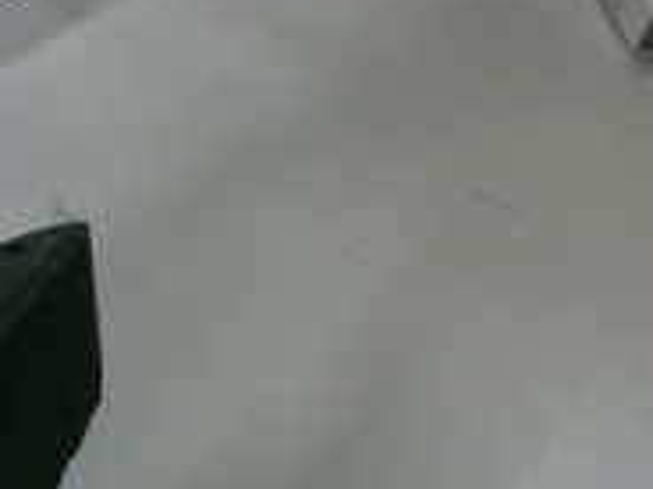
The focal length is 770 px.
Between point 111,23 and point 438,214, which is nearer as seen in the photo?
point 438,214

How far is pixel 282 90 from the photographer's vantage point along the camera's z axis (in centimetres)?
22.5

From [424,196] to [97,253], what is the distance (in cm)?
8.5

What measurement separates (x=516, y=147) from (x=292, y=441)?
108mm

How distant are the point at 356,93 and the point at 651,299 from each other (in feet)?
0.324

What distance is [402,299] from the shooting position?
0.188 m

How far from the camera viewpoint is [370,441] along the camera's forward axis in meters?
0.168

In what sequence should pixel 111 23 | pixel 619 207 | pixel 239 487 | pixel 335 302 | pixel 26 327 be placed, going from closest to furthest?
1. pixel 26 327
2. pixel 239 487
3. pixel 335 302
4. pixel 619 207
5. pixel 111 23

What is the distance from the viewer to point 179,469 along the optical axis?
0.160m

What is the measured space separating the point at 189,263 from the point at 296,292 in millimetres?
27

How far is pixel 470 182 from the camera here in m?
0.211

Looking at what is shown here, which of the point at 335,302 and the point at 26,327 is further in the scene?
the point at 335,302

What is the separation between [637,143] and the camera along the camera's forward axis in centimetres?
22.5

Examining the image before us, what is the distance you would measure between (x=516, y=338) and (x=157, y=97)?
0.119 m

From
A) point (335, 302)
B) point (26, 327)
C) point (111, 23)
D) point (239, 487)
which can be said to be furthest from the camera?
point (111, 23)

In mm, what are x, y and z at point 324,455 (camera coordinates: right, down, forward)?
(0, 44, 165)

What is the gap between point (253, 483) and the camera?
0.526ft

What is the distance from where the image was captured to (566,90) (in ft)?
0.773

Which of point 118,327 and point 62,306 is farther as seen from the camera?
point 118,327

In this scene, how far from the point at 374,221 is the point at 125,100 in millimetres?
79

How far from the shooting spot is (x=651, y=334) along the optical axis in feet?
0.618

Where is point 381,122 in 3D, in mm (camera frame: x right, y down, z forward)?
(16, -35, 221)

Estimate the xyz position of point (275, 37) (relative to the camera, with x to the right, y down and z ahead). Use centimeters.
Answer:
(-1.6, -6.5, 23.9)
